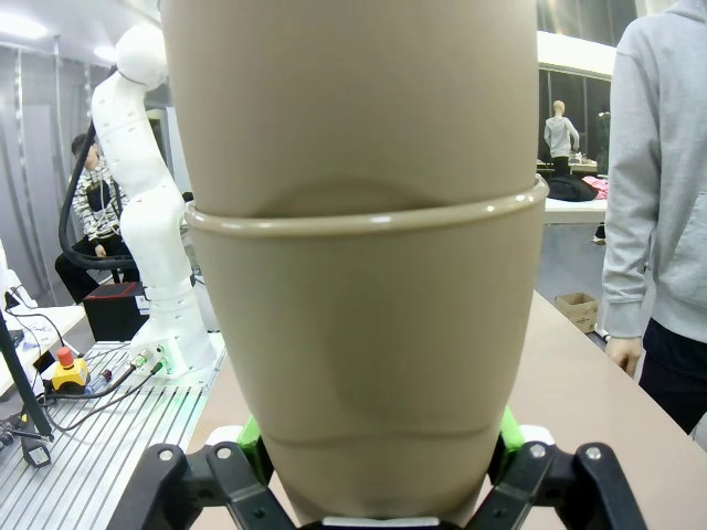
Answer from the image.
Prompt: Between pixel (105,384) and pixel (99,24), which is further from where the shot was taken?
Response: Pixel (99,24).

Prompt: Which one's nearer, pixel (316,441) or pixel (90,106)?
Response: Pixel (316,441).

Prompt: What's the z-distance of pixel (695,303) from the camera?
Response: Roughly 46.3 cm.

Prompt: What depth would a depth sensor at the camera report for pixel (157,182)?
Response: Roughly 71.0 cm.

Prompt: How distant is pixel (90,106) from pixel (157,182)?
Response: Roughly 441.0 cm.

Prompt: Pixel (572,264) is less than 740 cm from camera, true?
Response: Yes.

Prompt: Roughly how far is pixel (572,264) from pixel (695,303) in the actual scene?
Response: Roughly 348.8 cm.

